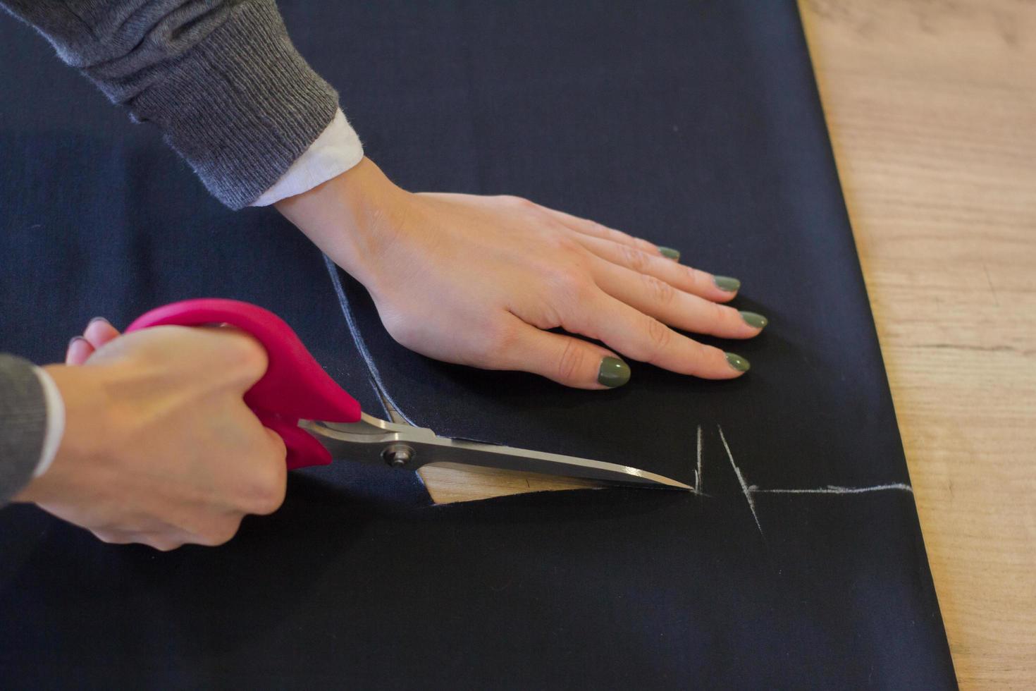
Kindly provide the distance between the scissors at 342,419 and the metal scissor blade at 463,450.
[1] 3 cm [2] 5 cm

[2]

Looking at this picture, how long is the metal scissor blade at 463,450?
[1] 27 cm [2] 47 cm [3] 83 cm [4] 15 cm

[4]

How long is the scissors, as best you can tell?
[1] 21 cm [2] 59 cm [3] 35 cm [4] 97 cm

[1]

